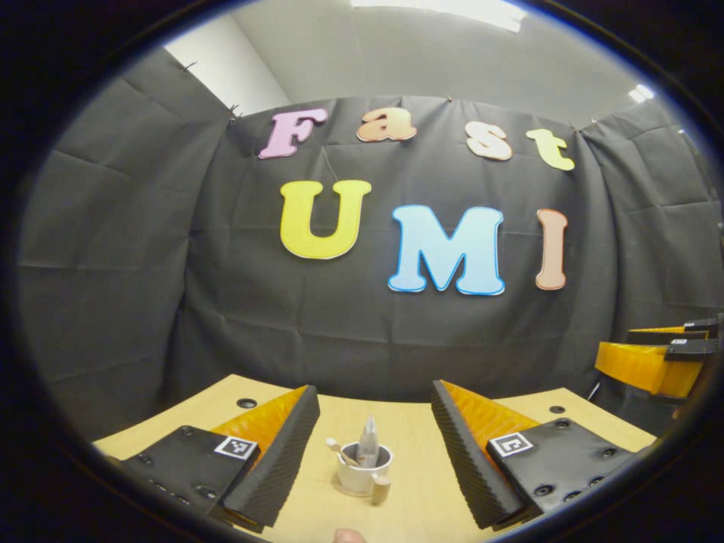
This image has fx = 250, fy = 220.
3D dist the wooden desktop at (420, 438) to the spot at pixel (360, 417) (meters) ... 0.192
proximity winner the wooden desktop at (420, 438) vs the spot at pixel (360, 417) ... wooden desktop at (420, 438)
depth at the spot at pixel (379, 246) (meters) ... 0.832
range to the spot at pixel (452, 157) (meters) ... 0.837
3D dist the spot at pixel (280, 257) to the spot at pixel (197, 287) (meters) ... 0.454
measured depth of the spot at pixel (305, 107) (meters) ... 0.961
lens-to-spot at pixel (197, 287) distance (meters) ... 0.904
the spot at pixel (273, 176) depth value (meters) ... 0.917
